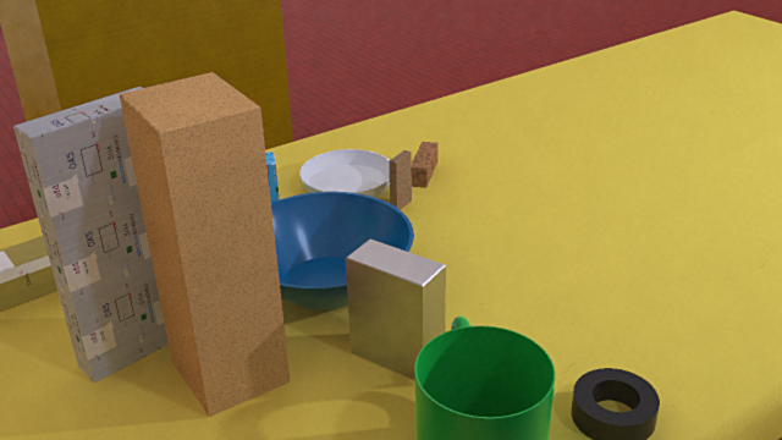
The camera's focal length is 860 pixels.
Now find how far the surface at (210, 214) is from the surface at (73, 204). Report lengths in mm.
107 mm.
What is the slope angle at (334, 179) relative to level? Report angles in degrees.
0 deg.
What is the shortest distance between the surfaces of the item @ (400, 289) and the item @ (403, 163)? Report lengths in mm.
187 mm.
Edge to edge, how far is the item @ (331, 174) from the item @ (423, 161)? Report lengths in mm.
16 mm.
